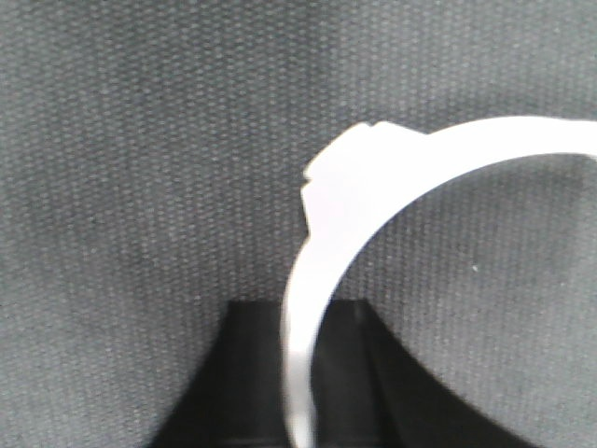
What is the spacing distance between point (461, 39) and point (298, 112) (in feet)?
0.133

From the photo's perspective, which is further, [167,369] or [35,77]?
[167,369]

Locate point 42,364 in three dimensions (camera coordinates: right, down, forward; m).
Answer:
(-0.069, 0.043, 0.126)

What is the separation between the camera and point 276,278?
120mm

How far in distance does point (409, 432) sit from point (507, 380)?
3.21 inches

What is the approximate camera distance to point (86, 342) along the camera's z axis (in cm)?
12.5

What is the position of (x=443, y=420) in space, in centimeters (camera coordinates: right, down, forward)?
(2.2, 3.1, 6.8)

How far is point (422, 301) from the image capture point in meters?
0.122

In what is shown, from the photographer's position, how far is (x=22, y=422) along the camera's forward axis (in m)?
0.131

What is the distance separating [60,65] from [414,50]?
3.19 inches

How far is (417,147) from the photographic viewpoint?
0.296ft

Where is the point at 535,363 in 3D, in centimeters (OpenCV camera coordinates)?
(6.8, 4.4, 13.0)

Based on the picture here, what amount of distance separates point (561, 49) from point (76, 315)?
137 mm

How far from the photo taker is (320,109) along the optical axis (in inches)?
4.29

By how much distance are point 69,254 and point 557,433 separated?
0.148 metres

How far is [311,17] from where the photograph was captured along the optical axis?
10.4 centimetres

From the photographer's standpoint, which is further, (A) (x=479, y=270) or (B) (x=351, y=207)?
(A) (x=479, y=270)

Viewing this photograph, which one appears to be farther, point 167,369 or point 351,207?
point 167,369

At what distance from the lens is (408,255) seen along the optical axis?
0.119 meters

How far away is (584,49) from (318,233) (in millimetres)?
75

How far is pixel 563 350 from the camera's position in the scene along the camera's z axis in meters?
0.129
